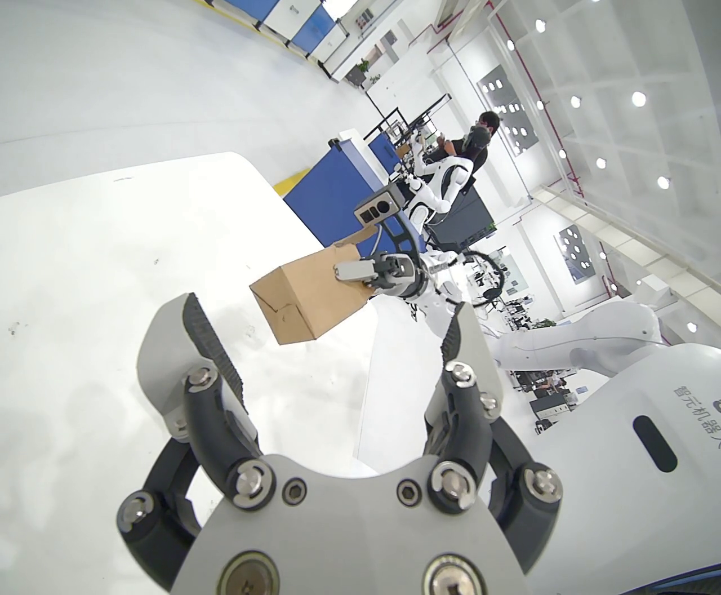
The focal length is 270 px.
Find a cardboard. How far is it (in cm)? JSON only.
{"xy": [301, 298], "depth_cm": 26.1}
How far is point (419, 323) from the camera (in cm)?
340.6
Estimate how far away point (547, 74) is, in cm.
502.7
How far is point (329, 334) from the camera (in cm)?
60.4
